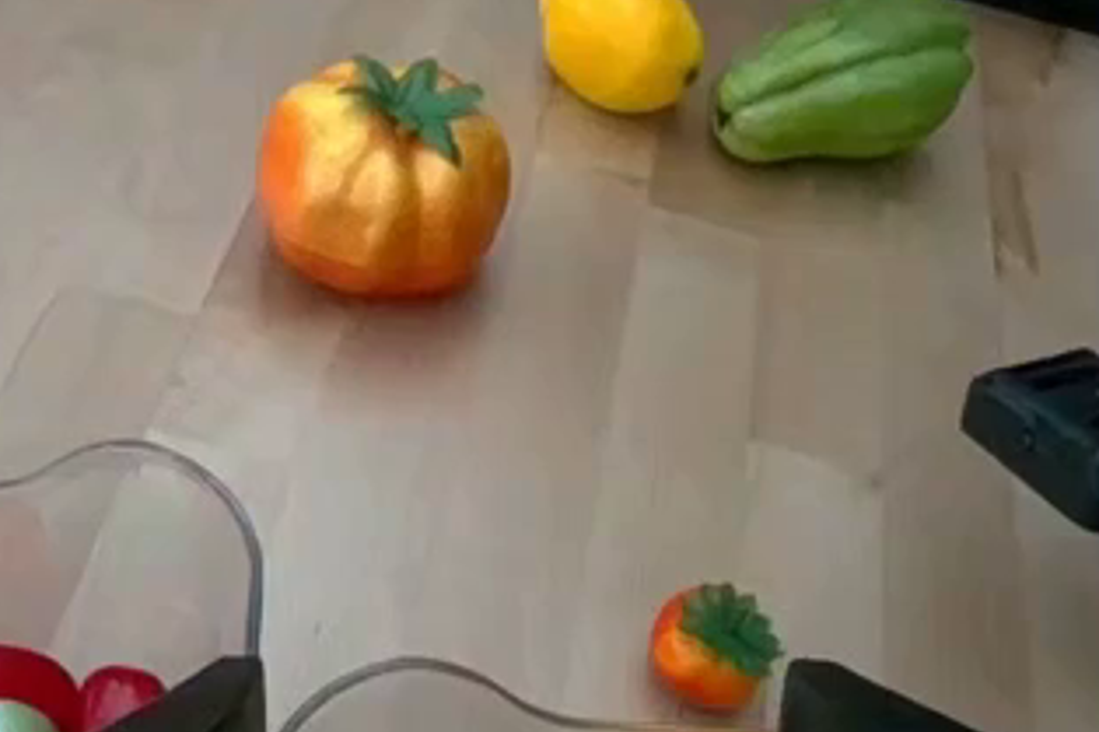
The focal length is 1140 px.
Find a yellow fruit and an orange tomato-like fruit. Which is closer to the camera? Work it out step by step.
Yellow fruit: at (621, 36), depth ~ 42.2 cm
Orange tomato-like fruit: at (379, 145), depth ~ 34.1 cm
Compare the depths: 34.1 < 42.2
Answer: orange tomato-like fruit
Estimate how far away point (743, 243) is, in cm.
42.1
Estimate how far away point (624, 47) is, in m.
0.423
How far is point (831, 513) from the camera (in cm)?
36.0
